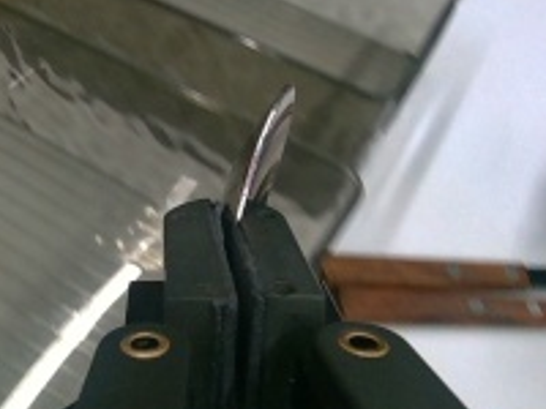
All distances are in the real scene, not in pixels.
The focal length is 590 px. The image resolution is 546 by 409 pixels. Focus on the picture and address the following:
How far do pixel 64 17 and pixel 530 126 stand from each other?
0.266m

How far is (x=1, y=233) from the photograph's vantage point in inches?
9.83

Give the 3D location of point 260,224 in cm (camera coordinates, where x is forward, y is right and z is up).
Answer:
(9.9, -0.3, -0.3)

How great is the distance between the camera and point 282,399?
8.1 cm

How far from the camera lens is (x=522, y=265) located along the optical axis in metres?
0.295

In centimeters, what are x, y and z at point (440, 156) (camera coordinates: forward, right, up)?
(34.0, 8.7, 2.6)

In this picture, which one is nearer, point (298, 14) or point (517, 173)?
point (517, 173)

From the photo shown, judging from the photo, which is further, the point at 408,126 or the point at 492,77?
the point at 492,77

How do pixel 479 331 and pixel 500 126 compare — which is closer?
pixel 479 331

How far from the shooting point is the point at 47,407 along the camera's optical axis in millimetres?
212

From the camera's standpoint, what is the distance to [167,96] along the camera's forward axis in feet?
0.749

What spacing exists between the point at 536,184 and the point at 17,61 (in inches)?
10.69

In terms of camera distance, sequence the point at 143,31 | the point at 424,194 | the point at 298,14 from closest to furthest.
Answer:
the point at 143,31
the point at 424,194
the point at 298,14

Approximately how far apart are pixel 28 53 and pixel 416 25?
229mm

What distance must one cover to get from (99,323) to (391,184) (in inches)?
6.54

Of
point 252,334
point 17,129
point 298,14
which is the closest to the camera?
point 252,334

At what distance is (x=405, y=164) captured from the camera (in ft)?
1.085

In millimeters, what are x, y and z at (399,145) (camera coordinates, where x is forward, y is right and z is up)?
(339, 66, 32)

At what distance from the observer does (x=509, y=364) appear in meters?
0.272

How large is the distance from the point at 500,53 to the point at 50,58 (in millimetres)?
289

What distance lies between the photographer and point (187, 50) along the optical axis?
0.258m

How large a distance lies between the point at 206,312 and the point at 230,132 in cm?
15.5

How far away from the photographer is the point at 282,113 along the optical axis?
0.129 m
